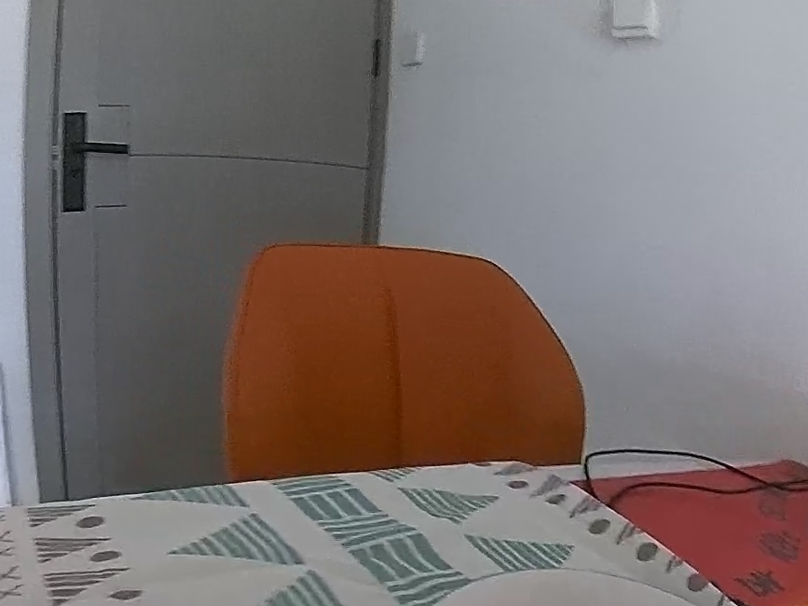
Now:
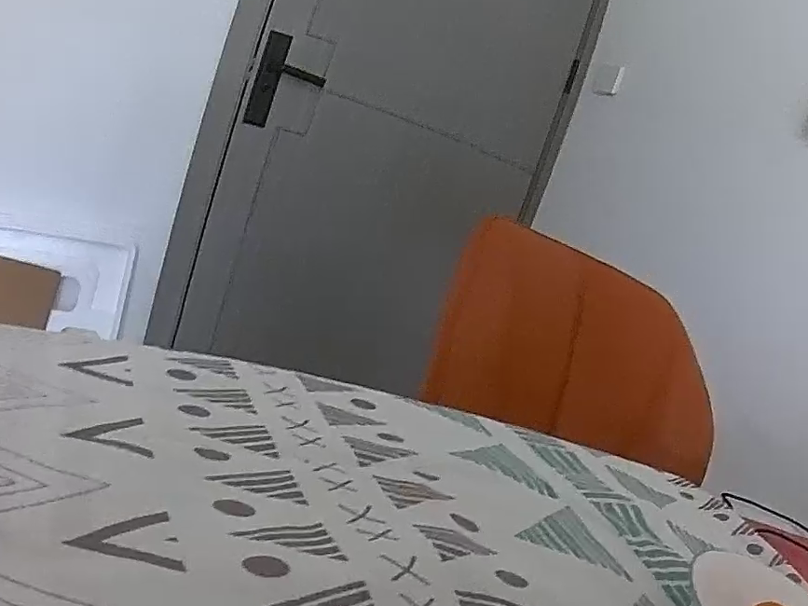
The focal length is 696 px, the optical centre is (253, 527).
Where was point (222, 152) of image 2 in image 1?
[51, 247]
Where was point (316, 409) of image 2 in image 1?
[32, 548]
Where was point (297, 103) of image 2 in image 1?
[110, 177]
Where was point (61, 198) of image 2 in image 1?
out of view
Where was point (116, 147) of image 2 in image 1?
out of view
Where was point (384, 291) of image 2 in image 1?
hidden
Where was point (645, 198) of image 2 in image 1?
[474, 157]
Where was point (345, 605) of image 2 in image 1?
out of view
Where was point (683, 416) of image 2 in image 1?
[539, 380]
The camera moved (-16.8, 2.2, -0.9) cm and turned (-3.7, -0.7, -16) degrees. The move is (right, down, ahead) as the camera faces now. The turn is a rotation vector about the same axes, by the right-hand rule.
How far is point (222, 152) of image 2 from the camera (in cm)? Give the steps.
In image 1: (51, 247)
Lens distortion: too large to triangulate
Depth by eye ≈ 141.5 cm
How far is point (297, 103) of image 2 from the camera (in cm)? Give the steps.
In image 1: (110, 177)
Lens distortion: too large to triangulate
Depth by eye ≈ 137.3 cm
